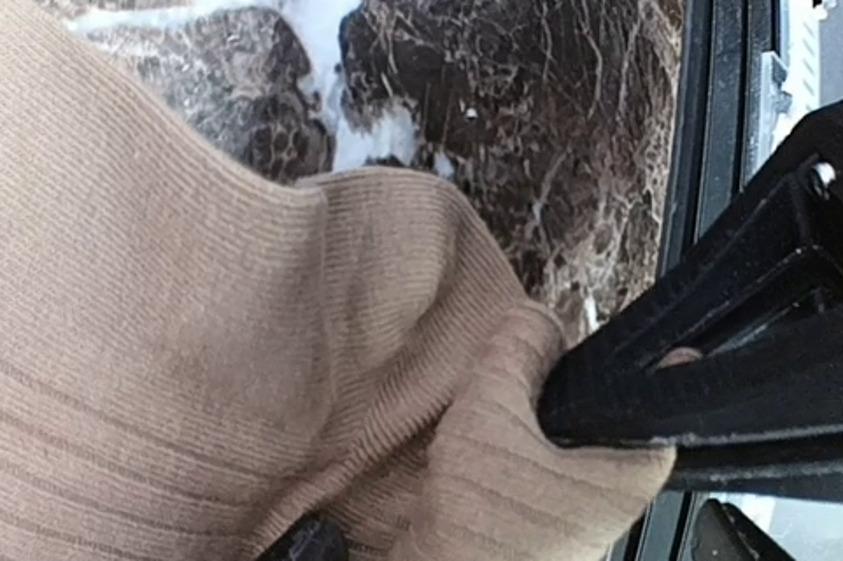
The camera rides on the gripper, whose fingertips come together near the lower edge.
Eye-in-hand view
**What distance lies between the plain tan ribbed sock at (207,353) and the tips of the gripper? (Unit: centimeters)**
5.9

